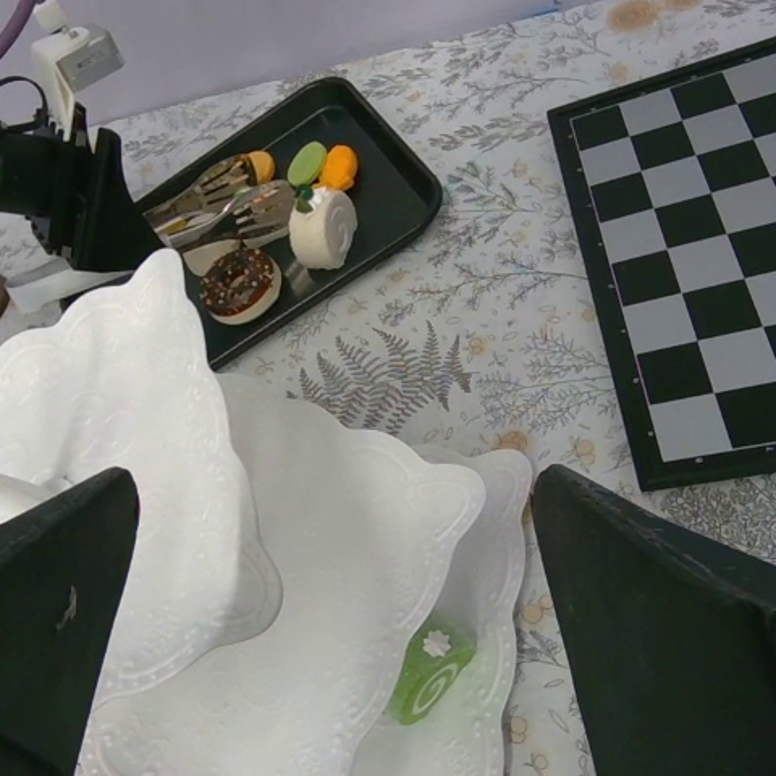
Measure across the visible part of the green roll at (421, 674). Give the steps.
Actual span ≈ 5.6 cm
Endpoints: (390, 714), (457, 630)
Span in the image = √((457 - 390)² + (714 - 630)²) = 107 px
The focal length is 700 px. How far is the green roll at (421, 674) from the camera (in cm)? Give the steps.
Depth = focal length · actual span / span in the image = 700 · 5.6 / 107 = 36.6 cm
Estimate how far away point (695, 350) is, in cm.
41.3
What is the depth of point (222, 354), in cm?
56.9
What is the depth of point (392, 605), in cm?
29.1
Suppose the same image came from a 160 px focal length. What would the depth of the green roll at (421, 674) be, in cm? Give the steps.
Depth = focal length · actual span / span in the image = 160 · 5.6 / 107 = 8.4 cm
